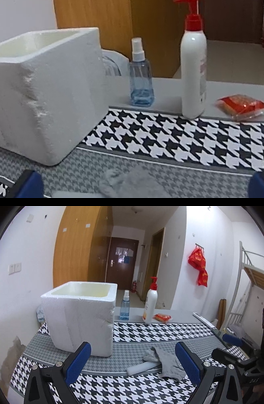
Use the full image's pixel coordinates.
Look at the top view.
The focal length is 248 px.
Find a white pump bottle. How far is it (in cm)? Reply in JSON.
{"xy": [194, 69], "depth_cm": 38.0}
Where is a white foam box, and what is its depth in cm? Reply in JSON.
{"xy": [40, 89], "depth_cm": 28.8}
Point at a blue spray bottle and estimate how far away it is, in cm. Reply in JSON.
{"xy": [141, 77], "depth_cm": 45.6}
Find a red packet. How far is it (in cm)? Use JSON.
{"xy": [242, 106], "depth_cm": 40.3}
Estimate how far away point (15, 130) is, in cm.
32.3
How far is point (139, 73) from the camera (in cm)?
45.2
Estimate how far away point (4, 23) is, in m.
1.204
